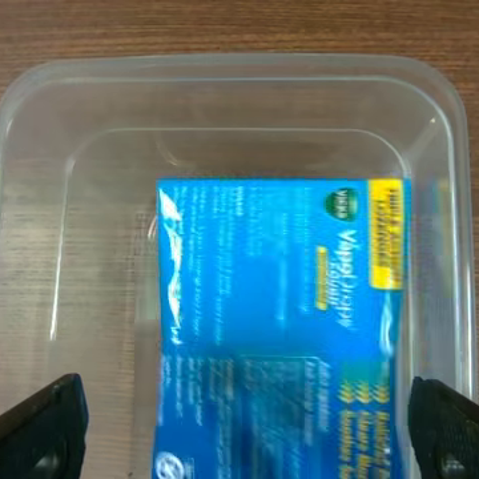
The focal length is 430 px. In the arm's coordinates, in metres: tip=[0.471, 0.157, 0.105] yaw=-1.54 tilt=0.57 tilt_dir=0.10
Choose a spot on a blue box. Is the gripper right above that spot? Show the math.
Blue box: at (282, 333)
Going straight down, the gripper lands at: (263, 369)
Error right in the image: about 0.005 m
Error up in the image: about 0.011 m
Image right, in the arm's axes = (cos(yaw), sin(yaw)) = (cos(-1.54), sin(-1.54)) = (0.031, -1.000)
Image up, in the arm's axes = (-sin(yaw), cos(yaw)) = (1.000, 0.031)
Move = error right * image right + error up * image up = 0.005 * (0.031, -1.000) + 0.011 * (1.000, 0.031) = (0.011, -0.005) m
Goal = tip + move = (0.471, 0.157) + (0.011, -0.005) = (0.482, 0.152) m
Distance to move = sqrt(0.011^2 + (-0.005)^2) = 0.012 m
Lined up (within 0.02 m)? 0.012 < 0.02, so yes
